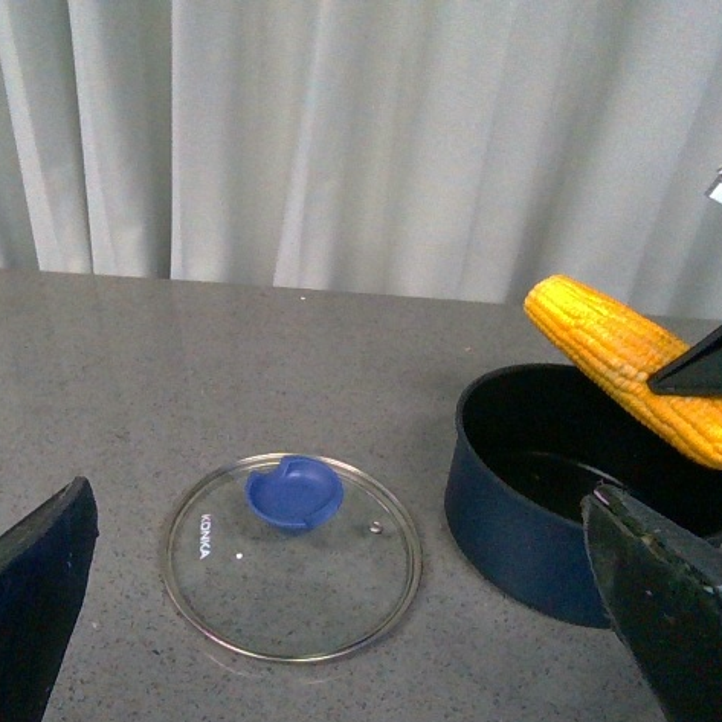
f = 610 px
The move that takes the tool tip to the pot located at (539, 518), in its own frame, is 132 millimetres to the right, 159 millimetres down and 165 millimetres forward.
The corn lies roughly 314 millimetres from the fingertips.
